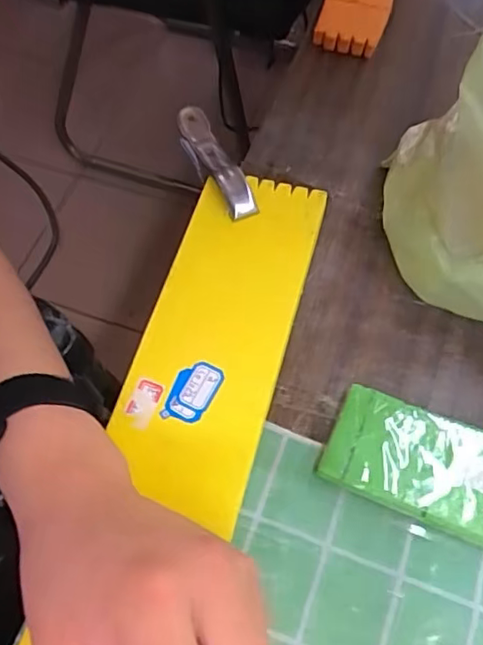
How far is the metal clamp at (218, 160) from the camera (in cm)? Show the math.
Edge pixels: (179, 110), (248, 216)
Physical span ≈ 8.9 cm
Apparent span = sqrt((248 - 179)^2 + (216 - 110)^2) = 126 px
Focal length ≈ 580 px
Depth = focal length * physical span / apparent span = 580 * 8.9 / 126 = 41.0 cm
